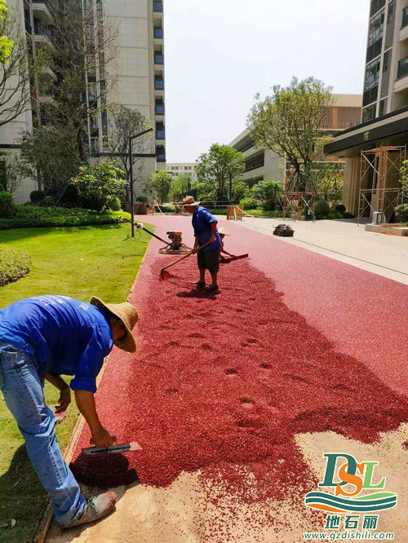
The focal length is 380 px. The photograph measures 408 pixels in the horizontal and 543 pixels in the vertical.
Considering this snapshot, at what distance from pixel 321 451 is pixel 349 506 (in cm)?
45

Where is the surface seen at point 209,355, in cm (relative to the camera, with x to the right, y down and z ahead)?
(6, 97, 436)

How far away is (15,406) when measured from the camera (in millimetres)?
1976

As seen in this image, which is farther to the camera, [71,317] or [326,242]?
[326,242]

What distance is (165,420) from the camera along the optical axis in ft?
10.3

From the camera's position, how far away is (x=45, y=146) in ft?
71.5

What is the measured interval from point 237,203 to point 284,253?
1265 inches

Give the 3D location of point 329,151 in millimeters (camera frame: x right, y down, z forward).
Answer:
(9561, -9187, 28844)

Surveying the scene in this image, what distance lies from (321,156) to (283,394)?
37875mm

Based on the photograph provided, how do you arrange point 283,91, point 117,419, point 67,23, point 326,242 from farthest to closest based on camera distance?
point 283,91 → point 67,23 → point 326,242 → point 117,419

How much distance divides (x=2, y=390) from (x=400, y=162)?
27.3m

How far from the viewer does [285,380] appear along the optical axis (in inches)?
150

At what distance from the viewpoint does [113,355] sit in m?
4.50

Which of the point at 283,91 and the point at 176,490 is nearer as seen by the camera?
the point at 176,490

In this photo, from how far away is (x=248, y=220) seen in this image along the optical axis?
2808 centimetres

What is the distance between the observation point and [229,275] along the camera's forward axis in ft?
28.7

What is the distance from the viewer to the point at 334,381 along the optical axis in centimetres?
384

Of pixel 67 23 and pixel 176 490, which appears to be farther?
pixel 67 23

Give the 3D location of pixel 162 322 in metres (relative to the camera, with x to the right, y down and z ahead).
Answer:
(-0.60, 0.74, 5.48)

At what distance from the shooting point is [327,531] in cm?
222

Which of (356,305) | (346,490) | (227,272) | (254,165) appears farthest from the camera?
(254,165)

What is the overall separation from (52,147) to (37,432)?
2304cm

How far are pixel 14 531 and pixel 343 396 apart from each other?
9.11ft
